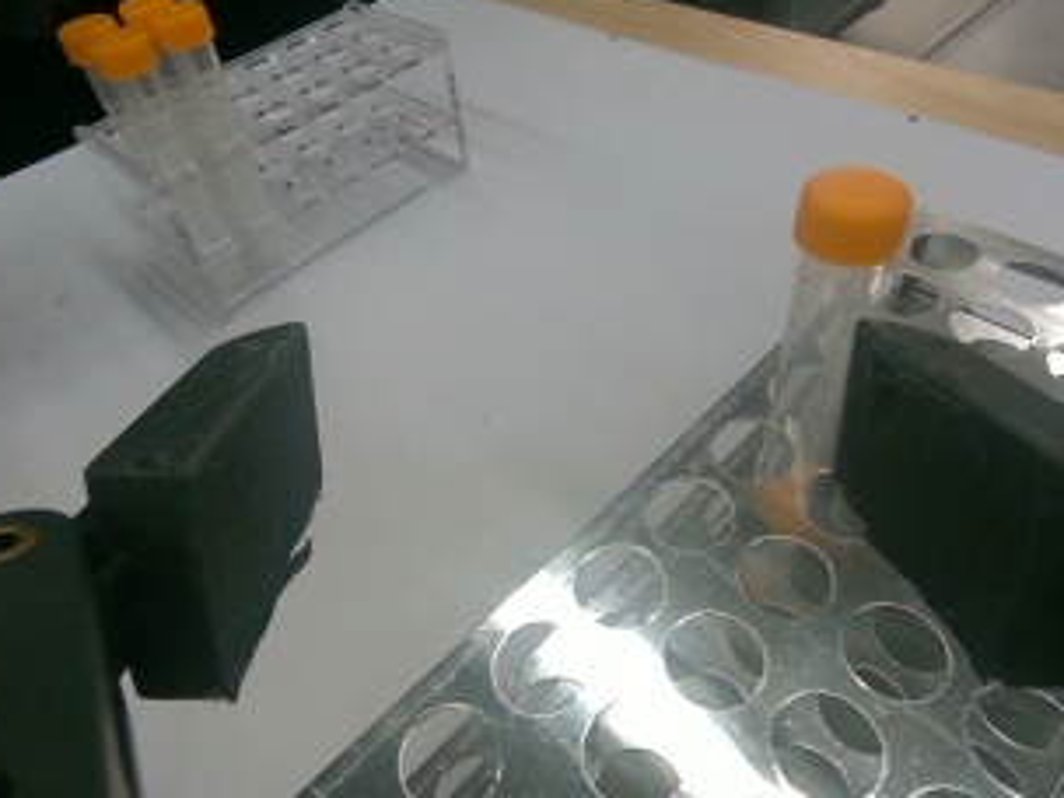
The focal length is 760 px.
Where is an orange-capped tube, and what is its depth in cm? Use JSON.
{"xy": [852, 218], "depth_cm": 14.5}
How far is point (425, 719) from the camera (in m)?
0.144
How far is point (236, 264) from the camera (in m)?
0.344
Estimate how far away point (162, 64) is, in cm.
29.4
